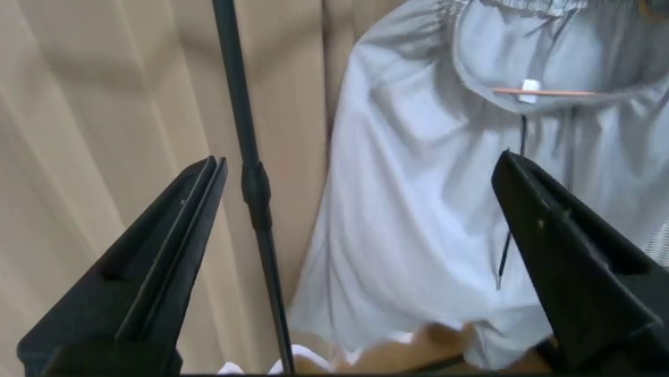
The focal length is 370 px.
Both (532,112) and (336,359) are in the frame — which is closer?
(532,112)

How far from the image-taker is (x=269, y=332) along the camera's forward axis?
1028 mm

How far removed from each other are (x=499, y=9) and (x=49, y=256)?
2.808 ft

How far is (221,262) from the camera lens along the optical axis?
2.632 feet

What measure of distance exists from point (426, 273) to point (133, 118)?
1.773 ft

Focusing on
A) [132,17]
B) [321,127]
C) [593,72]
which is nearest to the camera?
[593,72]

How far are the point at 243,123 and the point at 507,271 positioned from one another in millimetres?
415

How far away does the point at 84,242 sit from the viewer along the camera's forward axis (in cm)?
73.0

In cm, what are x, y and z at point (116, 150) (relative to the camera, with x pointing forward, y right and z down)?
(60.6, -35.9, -6.3)

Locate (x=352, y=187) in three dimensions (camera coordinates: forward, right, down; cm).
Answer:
(65.3, 3.1, -0.1)

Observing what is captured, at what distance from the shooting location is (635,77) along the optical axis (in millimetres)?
371

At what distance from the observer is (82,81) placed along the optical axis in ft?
1.748

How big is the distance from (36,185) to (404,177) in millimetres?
626

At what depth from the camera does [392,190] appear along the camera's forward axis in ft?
2.054

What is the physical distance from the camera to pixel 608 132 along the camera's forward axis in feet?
1.282

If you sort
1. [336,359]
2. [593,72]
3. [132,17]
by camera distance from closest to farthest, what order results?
[593,72], [132,17], [336,359]

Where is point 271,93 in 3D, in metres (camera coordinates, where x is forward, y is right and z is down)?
(0.662, -0.112, -0.170)

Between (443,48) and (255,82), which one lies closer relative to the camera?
(443,48)

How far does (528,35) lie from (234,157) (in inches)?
19.47

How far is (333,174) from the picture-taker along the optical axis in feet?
2.255

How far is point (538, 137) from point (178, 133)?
536 millimetres

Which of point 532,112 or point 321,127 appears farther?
point 321,127

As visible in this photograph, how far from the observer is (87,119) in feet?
1.838
